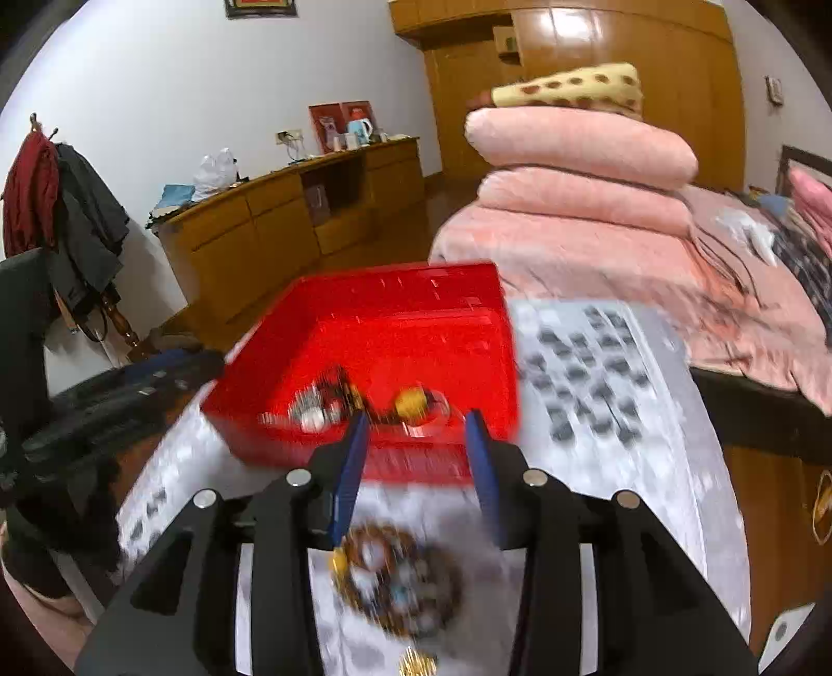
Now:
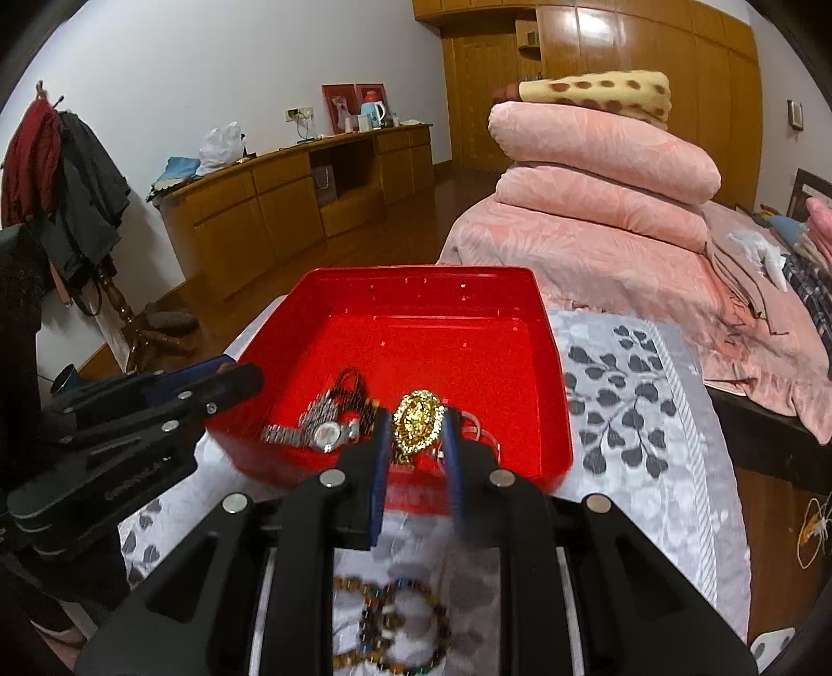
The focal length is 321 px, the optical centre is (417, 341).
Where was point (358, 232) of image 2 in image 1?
[353, 249]
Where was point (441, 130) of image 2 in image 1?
[428, 142]
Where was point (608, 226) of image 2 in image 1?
[590, 220]
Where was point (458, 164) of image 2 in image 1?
[449, 176]
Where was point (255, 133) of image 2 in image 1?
[246, 158]
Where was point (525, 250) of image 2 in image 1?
[508, 250]
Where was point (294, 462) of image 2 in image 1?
[276, 437]
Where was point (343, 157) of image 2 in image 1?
[333, 176]
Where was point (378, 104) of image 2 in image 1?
[365, 121]
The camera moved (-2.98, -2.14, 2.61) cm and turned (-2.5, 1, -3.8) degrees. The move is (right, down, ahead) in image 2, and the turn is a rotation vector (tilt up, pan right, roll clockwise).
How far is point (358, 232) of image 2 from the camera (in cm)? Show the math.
Match in image 1: (353, 249)
Lens distortion: small
With the camera's turn undone = (353, 249) rotated by (2.5, -1, 3.8) degrees = (353, 229)
Disparity in x = 353 − 358 = -5 px, too small to triangulate
Depth ≈ 192.5 cm
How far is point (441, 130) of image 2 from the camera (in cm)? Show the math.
Match in image 1: (428, 142)
Lens distortion: too large to triangulate
Depth ≈ 316.5 cm
